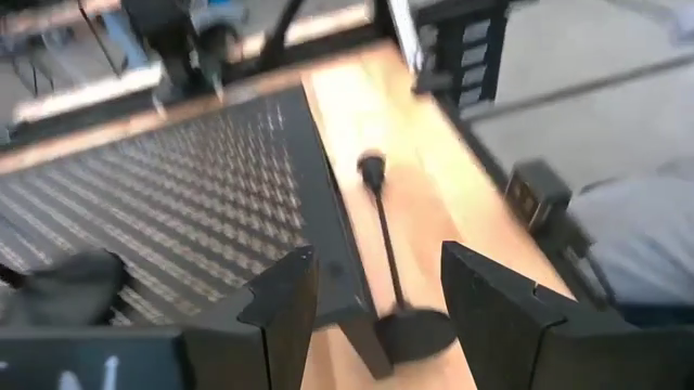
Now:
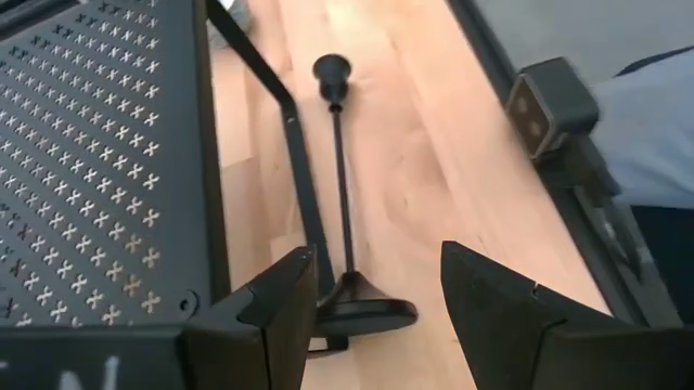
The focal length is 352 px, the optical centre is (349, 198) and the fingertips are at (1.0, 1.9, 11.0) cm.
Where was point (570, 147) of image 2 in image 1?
[555, 218]
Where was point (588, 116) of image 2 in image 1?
[564, 192]
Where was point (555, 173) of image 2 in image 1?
[547, 240]
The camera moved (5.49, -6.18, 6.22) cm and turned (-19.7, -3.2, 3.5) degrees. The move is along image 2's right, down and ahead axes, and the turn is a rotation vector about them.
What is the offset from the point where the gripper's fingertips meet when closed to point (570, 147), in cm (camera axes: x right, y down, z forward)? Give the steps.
In image 1: (555, 218)
Lens distortion: small
With the camera's turn undone = (555, 218) rotated by (19.7, 3.2, -3.5) degrees = (590, 78)
Shift in y = 78 - 147 = -69 px
Pixels from centre = 78 - 198 = -120 px
Depth = (focal length · move down - pixels from centre · move ahead) / shift = (352 · (-6.18) - (-120) · 6.22) / (-69) = (-2175.36 - (-746.4)) / (-69) = -1428.96 / (-69) = 20.7 cm
Right of the camera = (x - centre x) · depth / focal length = (570 - 349) · 20.7 / 352 = 13.0 cm
Down from the camera = (y - centre y) · depth / focal length = (147 - 198) · 20.7 / 352 = -3.0 cm
Offset = (right, down, depth) - fingertips = (13.0, -3.0, 20.7) - (1.0, 1.9, 11.0) = (12.0, -4.9, 9.7) cm
Would closing now pinch that exact spot? no
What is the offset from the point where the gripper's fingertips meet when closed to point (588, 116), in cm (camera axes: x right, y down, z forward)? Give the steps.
In image 1: (564, 192)
Lens distortion: small
With the camera's turn undone = (564, 192) rotated by (19.7, 3.2, -3.5) degrees = (606, 46)
Shift in y = 46 - 116 = -70 px
Pixels from centre = 46 - 198 = -152 px
Depth = (focal length · move down - pixels from centre · move ahead) / shift = (352 · (-6.18) - (-152) · 6.22) / (-70) = (-2175.36 - (-945.44)) / (-70) = -1229.92 / (-70) = 17.6 cm
Right of the camera = (x - centre x) · depth / focal length = (588 - 349) · 17.6 / 352 = 12.0 cm
Down from the camera = (y - centre y) · depth / focal length = (116 - 198) · 17.6 / 352 = -4.1 cm
Offset = (right, down, depth) - fingertips = (12.0, -4.1, 17.6) - (1.0, 1.9, 11.0) = (11.0, -6.0, 6.6) cm
Would closing now pinch that exact spot? no
